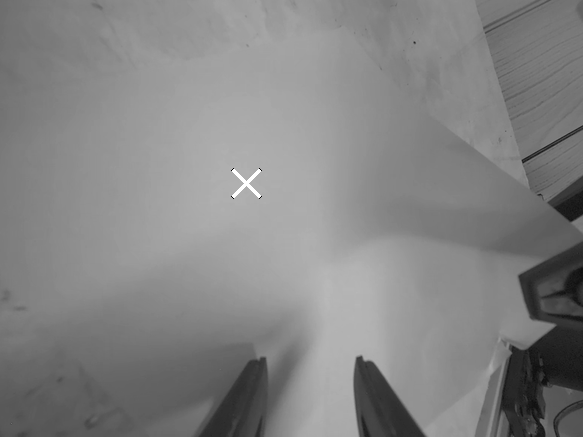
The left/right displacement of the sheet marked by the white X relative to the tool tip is 0.9 inches left.
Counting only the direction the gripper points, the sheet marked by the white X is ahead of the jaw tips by 1.4 inches.
